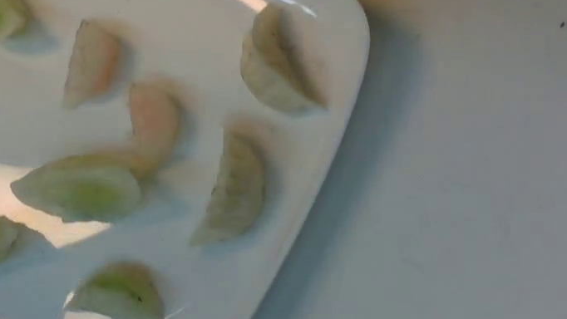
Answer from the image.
distance from camera to point (113, 185) (inches) = 13.4
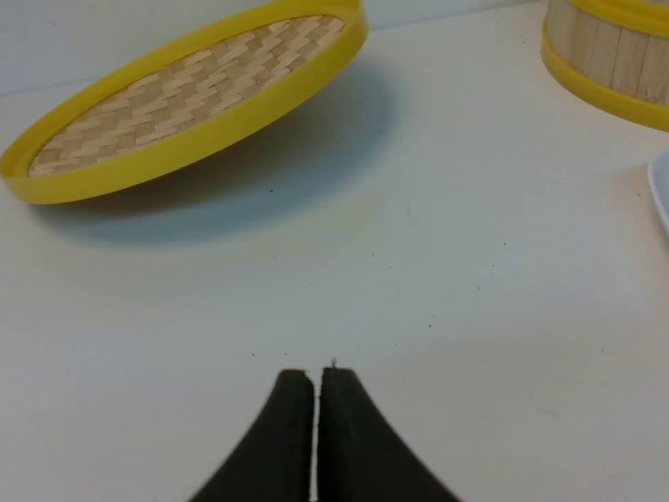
distance from camera to point (181, 435) (inches) = 10.3
